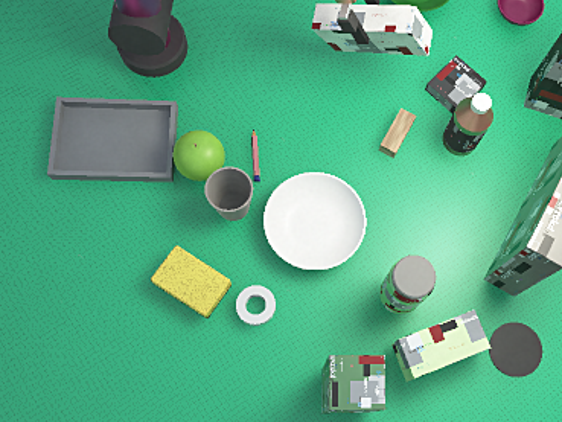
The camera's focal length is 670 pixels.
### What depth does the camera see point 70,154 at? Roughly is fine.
It's 116cm away.

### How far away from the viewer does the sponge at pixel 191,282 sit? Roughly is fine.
Close to 106cm.

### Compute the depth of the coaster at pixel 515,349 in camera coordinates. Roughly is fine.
About 104cm from the camera.

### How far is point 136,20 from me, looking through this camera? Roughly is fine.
Roughly 107cm.

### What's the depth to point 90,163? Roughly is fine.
Roughly 115cm from the viewpoint.

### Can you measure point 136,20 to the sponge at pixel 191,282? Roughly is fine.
roughly 41cm

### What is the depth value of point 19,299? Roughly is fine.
Point 19,299 sits about 109cm away.

